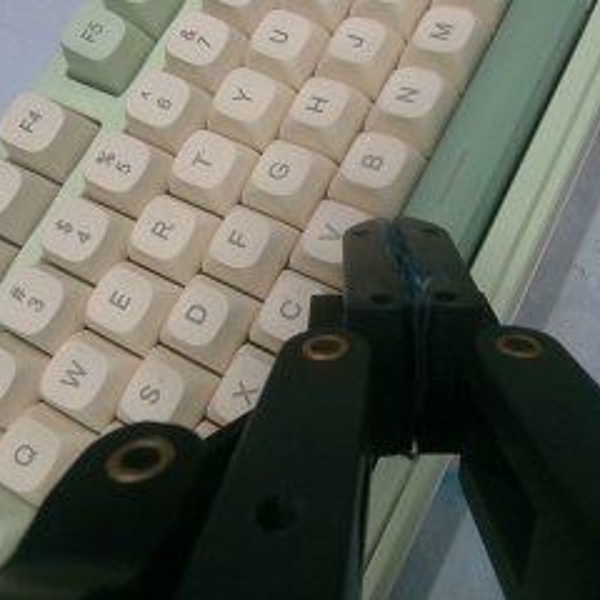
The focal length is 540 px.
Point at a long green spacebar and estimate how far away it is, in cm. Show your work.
Location: (481, 143)
Endpoints: (463, 98), (531, 132)
Span in the image = √((531 − 463)² + (132 − 98)²) = 76 px
Real span ≈ 1.7 cm
Distance from the camera = focal length × real span ÷ span in the image = 540 × 1.7 ÷ 76 = 12.1 cm
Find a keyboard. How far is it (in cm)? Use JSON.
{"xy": [146, 236], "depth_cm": 12.4}
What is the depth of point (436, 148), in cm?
12.4
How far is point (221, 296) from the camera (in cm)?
11.7
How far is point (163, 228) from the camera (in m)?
0.125
